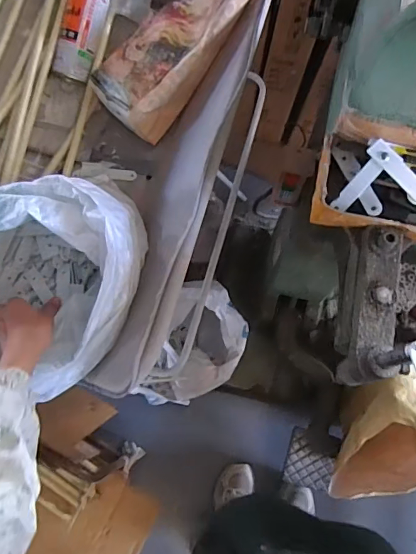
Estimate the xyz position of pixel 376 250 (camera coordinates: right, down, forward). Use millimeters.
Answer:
(194, -31, 509)

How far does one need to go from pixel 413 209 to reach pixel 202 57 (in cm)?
41.9

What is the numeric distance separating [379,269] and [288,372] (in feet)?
2.550

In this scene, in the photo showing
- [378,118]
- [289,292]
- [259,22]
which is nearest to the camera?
[378,118]

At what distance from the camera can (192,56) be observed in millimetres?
688

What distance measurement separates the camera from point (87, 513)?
3.730ft

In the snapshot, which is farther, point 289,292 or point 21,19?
point 289,292

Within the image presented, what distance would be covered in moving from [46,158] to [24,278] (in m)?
0.239

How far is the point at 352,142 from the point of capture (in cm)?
51.4

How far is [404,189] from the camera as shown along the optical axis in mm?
491

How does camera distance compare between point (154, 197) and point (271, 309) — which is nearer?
point (154, 197)

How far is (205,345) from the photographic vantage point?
52.43 inches

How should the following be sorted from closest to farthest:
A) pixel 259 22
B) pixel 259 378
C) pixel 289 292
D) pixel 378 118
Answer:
1. pixel 378 118
2. pixel 259 22
3. pixel 289 292
4. pixel 259 378

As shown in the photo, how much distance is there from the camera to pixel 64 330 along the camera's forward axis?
0.587 meters

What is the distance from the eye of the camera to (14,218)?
542mm

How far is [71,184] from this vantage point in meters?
0.578

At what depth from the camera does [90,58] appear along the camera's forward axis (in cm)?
78.8

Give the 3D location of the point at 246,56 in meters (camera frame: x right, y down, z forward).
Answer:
(0.059, -0.330, 0.662)

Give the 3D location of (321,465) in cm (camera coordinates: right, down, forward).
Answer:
(30.9, 51.3, 120.2)

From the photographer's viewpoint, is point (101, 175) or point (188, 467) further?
point (188, 467)

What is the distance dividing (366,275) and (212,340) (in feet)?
2.806

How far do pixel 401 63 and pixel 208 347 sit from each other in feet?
3.332
